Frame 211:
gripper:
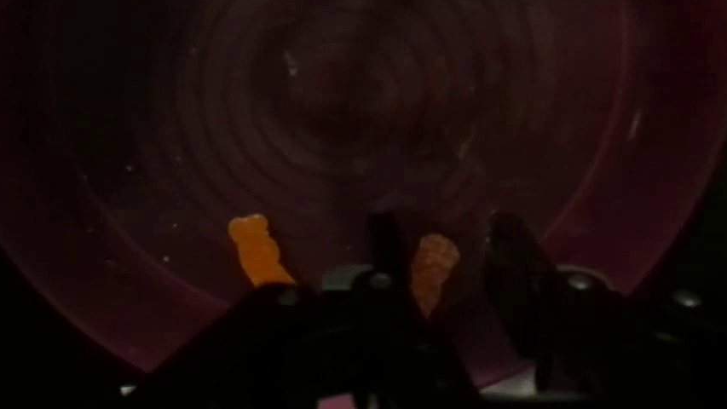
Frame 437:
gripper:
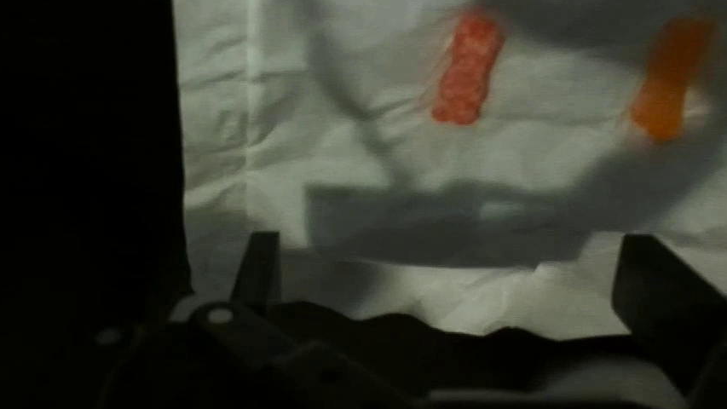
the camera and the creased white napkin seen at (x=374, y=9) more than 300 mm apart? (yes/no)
No.

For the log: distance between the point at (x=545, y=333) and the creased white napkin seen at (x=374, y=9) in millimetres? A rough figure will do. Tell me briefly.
I'd say 141 mm.

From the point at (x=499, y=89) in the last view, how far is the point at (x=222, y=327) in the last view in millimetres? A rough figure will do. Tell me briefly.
95 mm or so.

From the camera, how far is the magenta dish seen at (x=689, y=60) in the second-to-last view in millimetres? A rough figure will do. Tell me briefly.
166 mm or so.

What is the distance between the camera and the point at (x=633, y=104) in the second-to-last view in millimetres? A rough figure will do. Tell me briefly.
I'd estimate 173 mm.

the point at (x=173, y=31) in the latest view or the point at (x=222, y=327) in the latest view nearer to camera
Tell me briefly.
Should be the point at (x=222, y=327) in the latest view.

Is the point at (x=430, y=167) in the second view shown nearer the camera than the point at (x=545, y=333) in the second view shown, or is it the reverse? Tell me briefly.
The point at (x=430, y=167) in the second view shown is closer.

